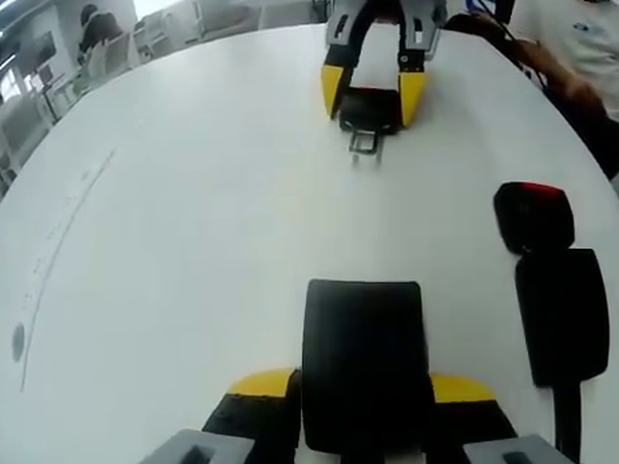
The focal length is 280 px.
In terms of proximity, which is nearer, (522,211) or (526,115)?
(522,211)

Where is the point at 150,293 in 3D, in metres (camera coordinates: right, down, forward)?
(-0.108, 0.039, 0.166)

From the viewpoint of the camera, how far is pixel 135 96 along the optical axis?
411 mm

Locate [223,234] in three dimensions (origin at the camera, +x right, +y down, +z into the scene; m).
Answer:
(-0.058, 0.002, 0.185)

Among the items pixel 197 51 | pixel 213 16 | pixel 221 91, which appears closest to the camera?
pixel 221 91

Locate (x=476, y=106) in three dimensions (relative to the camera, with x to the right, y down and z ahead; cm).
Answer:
(17.5, -14.1, 24.7)

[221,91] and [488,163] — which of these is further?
[221,91]

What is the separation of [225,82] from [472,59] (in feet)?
1.248

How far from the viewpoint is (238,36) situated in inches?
20.65

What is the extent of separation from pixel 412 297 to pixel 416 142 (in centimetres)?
15.7

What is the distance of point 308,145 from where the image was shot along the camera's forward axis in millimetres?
228

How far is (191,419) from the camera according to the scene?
0.385 ft

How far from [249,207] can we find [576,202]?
0.871 feet

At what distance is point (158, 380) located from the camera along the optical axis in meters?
0.131

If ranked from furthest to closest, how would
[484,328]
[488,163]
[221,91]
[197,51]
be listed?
[197,51] > [221,91] > [488,163] > [484,328]

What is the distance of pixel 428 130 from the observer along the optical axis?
0.735 feet

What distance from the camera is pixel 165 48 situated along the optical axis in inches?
117.23

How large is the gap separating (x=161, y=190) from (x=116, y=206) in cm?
5.5

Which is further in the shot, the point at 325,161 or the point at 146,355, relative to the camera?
the point at 325,161

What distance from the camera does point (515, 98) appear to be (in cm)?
25.9

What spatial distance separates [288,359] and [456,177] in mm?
169

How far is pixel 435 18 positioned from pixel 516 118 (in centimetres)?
14.6

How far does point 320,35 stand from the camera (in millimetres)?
440
